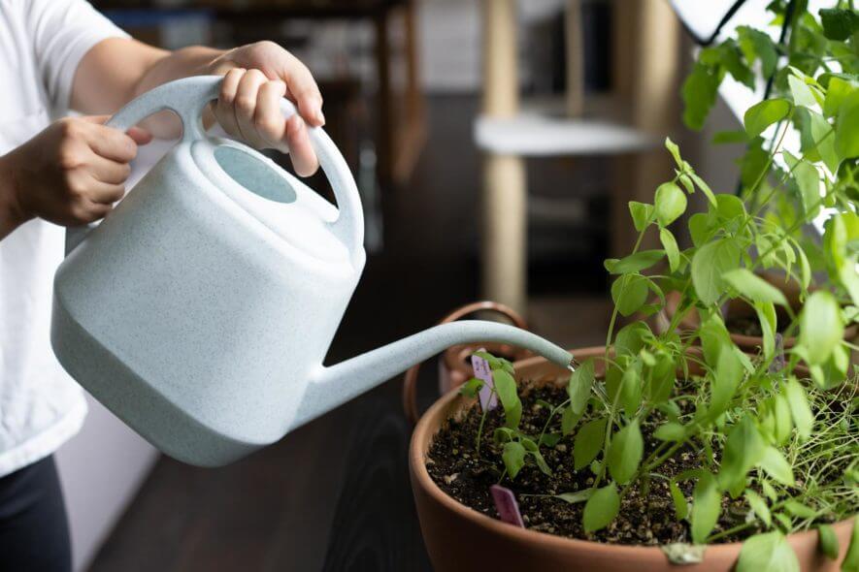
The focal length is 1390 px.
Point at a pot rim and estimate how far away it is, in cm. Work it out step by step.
Location: (529, 533)
Edge pixels: (409, 452), (843, 525)
Apparent size = sqrt((843 - 409)^2 + (525 - 452)^2) = 440 px
Real size: about 31.1 cm
Distance from the camera = focal length * real size / apparent size = 1390 * 31.1 / 440 = 98.2 cm
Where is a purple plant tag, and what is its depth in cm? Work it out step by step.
Location: (487, 382)
Edge pixels: (481, 350), (490, 409)
Apparent size = sqrt((490 - 481)^2 + (409 - 350)^2) = 60 px
Real size: about 5.0 cm
Distance from the camera = focal length * real size / apparent size = 1390 * 5.0 / 60 = 115.8 cm
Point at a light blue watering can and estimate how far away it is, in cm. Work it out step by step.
Location: (226, 294)
Edge pixels: (67, 247), (568, 364)
Apparent size = sqrt((568 - 67)^2 + (364 - 247)^2) = 514 px
Real size: about 37.5 cm
Distance from the camera = focal length * real size / apparent size = 1390 * 37.5 / 514 = 101.4 cm
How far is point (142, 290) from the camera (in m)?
1.008
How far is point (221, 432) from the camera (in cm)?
101.1
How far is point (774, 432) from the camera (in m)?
0.941
